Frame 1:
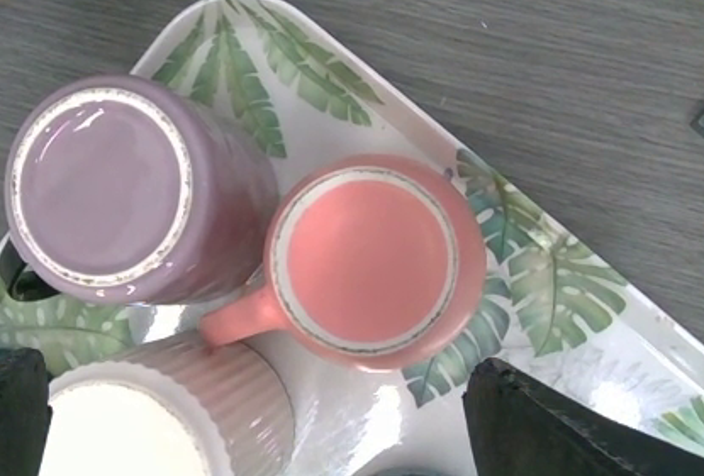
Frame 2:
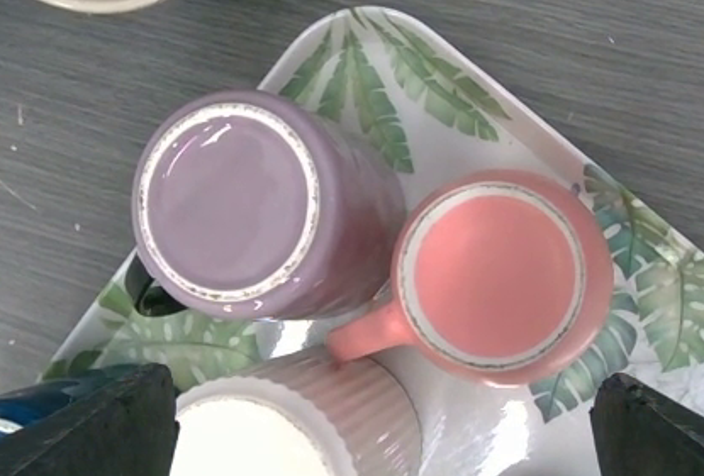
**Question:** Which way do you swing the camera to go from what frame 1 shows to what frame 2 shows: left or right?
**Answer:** left

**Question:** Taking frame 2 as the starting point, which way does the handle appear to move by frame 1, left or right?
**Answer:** left

